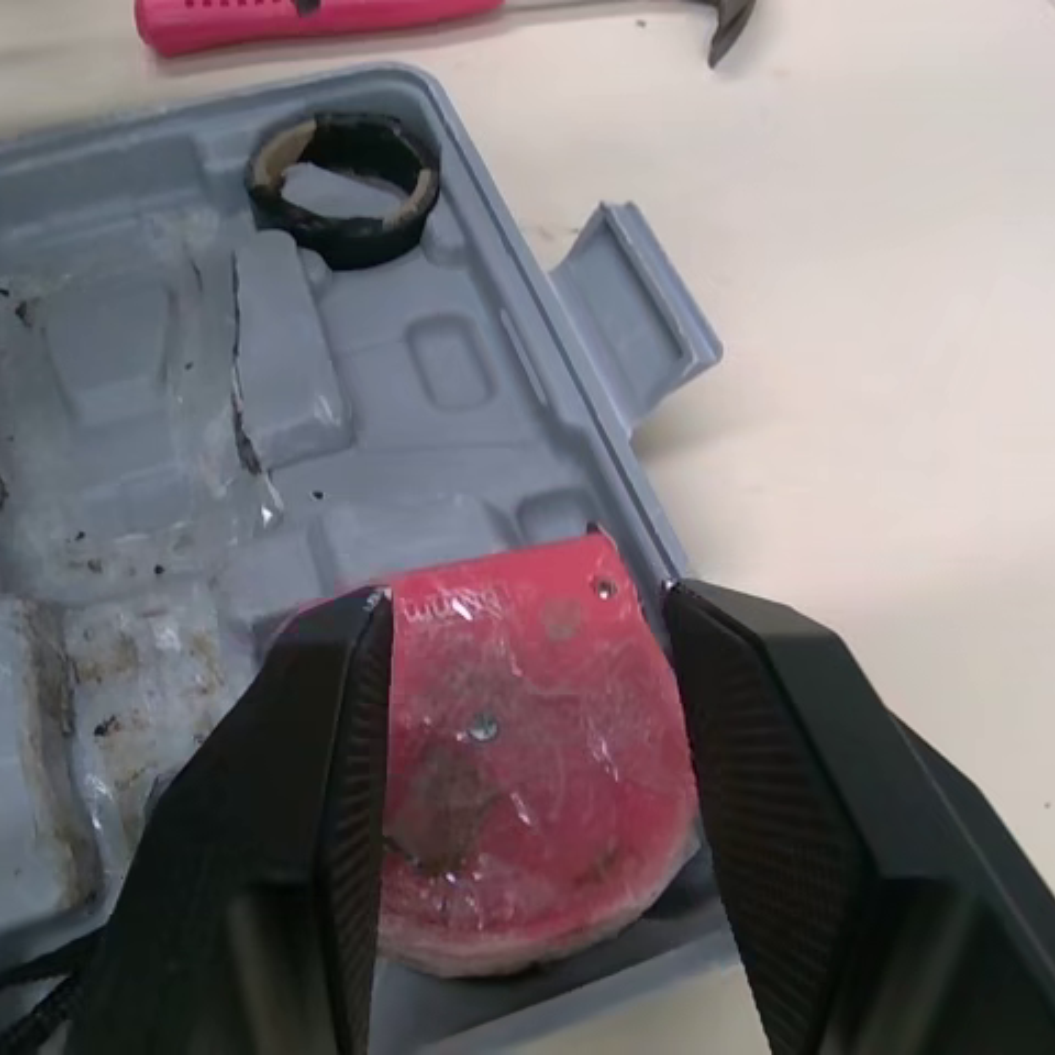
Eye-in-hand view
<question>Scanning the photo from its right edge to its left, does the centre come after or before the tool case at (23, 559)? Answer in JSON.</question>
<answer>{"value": "before"}</answer>
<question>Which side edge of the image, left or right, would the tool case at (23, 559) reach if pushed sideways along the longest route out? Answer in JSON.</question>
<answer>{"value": "right"}</answer>
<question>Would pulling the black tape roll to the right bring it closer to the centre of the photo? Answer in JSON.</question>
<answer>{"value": "yes"}</answer>
